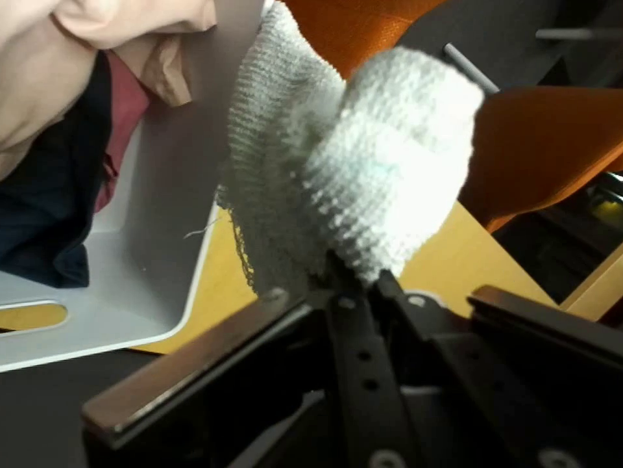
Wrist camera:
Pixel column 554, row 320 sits 115 mm from the camera.
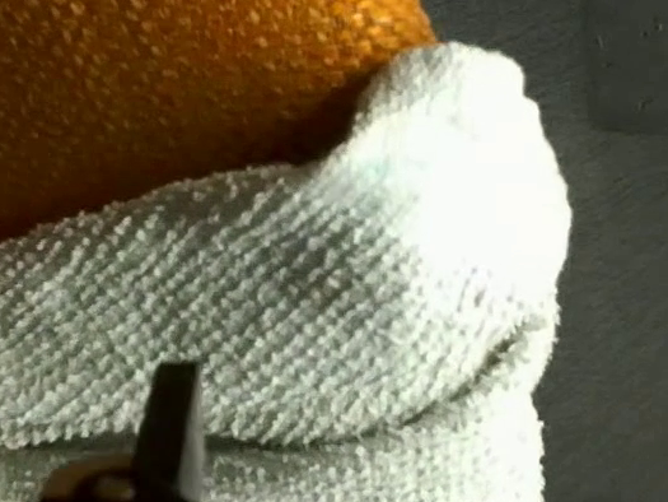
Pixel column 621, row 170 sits 1811 mm from the camera.
